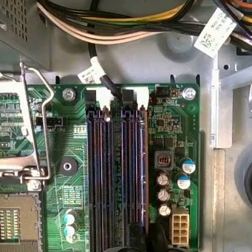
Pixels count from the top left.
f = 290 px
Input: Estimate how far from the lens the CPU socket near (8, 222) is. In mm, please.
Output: 178
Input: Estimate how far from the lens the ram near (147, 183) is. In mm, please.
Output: 166
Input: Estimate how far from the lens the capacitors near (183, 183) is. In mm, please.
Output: 170
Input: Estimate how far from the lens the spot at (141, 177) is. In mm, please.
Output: 166
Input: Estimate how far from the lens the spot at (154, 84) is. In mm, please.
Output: 178
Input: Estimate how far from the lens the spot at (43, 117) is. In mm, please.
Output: 159
